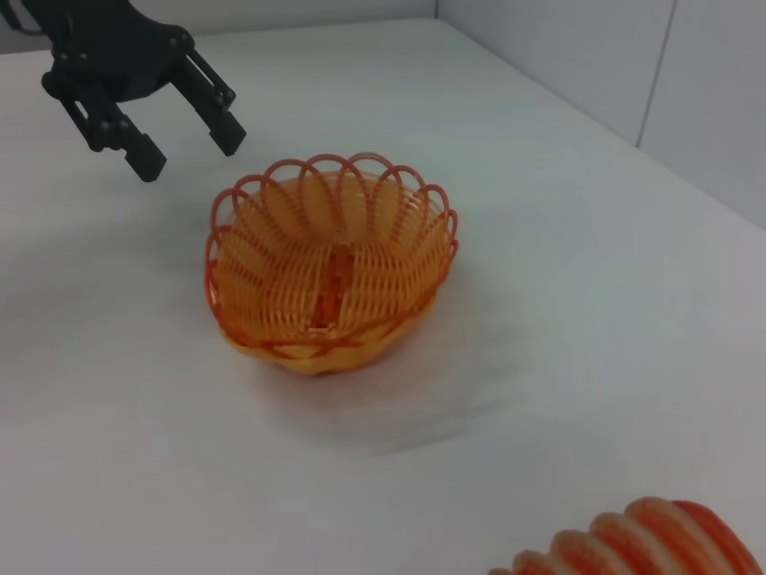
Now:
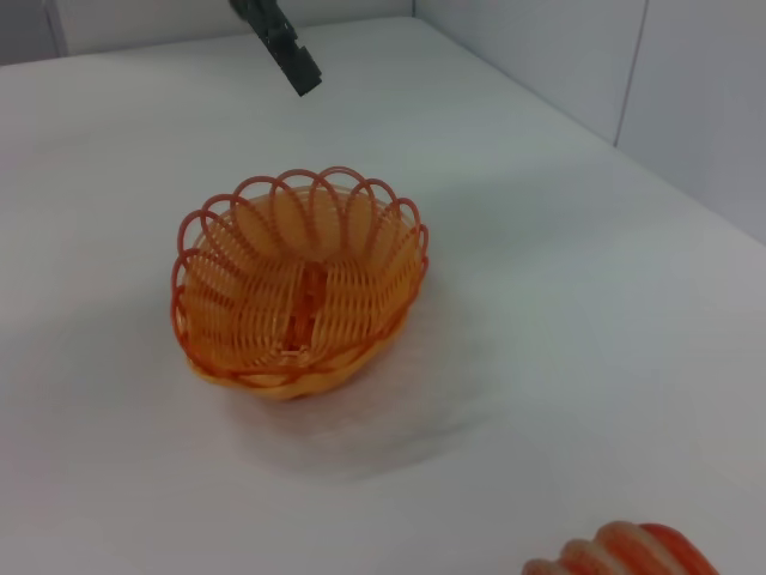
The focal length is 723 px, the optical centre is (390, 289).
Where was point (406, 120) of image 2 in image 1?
[428, 115]
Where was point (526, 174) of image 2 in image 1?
[547, 169]
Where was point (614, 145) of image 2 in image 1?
[636, 145]
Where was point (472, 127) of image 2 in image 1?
[493, 123]
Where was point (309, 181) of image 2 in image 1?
[337, 166]
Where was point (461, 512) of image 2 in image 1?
[488, 487]
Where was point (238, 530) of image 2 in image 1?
[268, 497]
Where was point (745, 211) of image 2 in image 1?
out of view
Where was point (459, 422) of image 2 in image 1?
[484, 402]
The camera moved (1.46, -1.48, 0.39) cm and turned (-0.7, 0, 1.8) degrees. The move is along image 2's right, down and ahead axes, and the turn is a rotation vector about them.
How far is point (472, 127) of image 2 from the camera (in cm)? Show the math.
Match in image 1: (493, 123)
Lens distortion: small
Without the rotation = (493, 123) rotated by (0.7, 0, -1.8) degrees = (488, 111)
Parallax in x = 488 - 472 = 16 px
Pixels from centre = 488 - 390 = 98 px
Depth = (focal length * move right - pixels from centre * move ahead) / parallax = (723 * 1.46 - 98 * 0.39) / 16 = (1055.58 - 38.22) / 16 = 1017.36 / 16 = 63.6 cm
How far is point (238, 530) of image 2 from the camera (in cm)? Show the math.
Match in image 1: (268, 497)
Lens distortion: small
Without the rotation = (268, 497) rotated by (0.7, 0, -1.8) degrees = (275, 491)
Parallax in y = 491 - 530 = -39 px
Pixels from centre = 491 - 289 = 202 px
Depth = (focal length * move down - pixels from centre * move ahead) / parallax = (723 * (-1.48) - 202 * 0.39) / (-39) = (-1070.04 - 78.78) / (-39) = -1148.82 / (-39) = 29.5 cm
